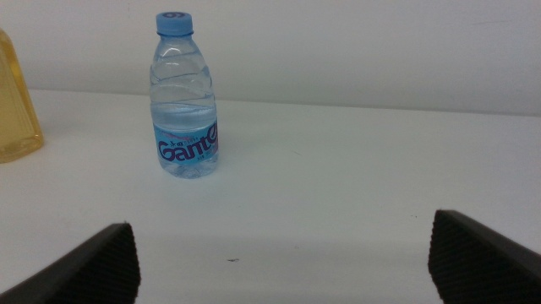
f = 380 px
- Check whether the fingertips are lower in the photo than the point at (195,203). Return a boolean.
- true
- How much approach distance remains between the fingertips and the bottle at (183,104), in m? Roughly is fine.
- about 0.26 metres
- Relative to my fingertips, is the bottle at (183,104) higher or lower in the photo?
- higher
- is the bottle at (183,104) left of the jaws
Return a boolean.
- true
